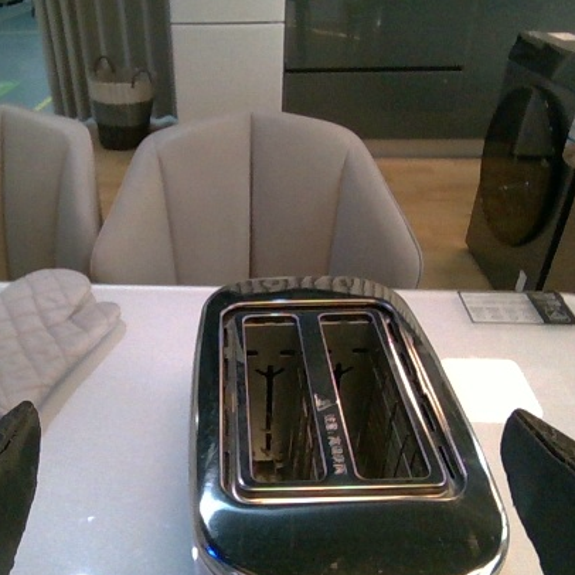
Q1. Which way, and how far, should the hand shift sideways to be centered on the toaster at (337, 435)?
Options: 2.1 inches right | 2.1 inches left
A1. 2.1 inches right

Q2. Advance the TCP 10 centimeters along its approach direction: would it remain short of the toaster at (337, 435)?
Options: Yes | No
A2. Yes

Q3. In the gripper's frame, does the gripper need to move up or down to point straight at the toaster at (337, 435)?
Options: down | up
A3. down

